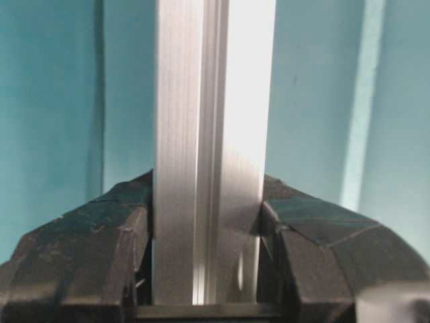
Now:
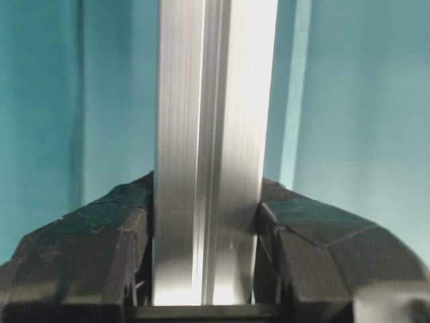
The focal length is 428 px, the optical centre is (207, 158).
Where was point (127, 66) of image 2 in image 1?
hidden
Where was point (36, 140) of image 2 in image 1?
[61, 132]
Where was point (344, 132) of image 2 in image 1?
[427, 126]
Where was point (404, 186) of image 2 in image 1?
out of view
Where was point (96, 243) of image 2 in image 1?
on the gripper
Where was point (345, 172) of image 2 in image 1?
[427, 174]
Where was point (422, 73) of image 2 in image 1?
out of view
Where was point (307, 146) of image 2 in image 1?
[382, 142]
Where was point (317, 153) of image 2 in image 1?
[394, 151]
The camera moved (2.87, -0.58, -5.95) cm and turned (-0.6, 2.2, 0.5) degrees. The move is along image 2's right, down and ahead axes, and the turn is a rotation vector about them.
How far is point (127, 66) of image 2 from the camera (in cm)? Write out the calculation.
Match in image 1: hidden, so can't triangulate
Estimated depth ≈ 36.9 cm
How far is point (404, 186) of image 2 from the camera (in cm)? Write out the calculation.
Match in image 1: out of view, so can't triangulate
Estimated depth ≈ 38.5 cm
